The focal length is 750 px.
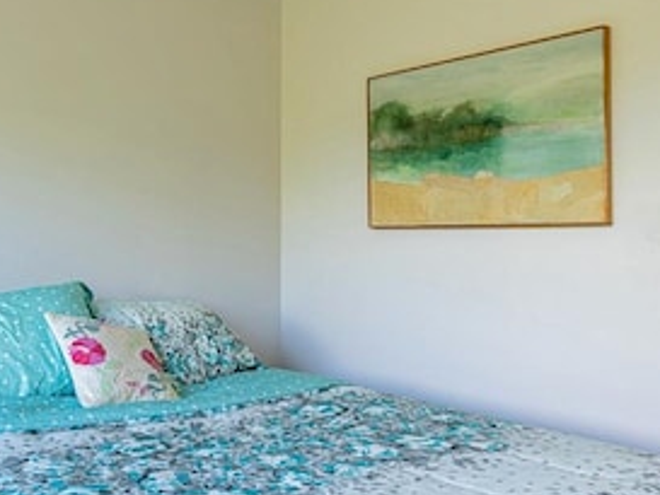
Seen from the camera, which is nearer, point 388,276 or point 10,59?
point 10,59

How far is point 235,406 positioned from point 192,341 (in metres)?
0.49

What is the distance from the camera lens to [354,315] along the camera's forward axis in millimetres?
3241

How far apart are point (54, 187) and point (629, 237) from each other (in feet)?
6.45

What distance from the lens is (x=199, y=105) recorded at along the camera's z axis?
3200 mm

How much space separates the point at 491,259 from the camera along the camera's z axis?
9.20ft

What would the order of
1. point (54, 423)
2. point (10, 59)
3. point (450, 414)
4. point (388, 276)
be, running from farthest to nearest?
point (388, 276)
point (10, 59)
point (450, 414)
point (54, 423)

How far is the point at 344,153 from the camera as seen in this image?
130 inches

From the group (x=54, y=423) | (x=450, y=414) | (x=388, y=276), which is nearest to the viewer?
(x=54, y=423)

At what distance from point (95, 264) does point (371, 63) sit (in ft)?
4.62

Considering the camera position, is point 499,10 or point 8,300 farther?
point 499,10

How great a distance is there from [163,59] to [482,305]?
160cm

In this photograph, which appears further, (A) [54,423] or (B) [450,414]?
(B) [450,414]

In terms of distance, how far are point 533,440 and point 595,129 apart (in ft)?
3.68

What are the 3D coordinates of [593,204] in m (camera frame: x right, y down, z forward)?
(0.83, -0.13, 2.54)

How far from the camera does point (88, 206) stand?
2778 mm

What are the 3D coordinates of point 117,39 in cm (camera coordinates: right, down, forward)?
(-84, -81, 289)

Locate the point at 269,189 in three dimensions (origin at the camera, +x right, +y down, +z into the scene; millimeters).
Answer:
(-295, -266, 3495)

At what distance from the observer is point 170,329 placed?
2.54 metres

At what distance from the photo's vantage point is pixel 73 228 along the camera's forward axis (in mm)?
2726

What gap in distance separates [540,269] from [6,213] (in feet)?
6.14

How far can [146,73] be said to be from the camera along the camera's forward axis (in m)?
2.99

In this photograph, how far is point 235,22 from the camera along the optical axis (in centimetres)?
336
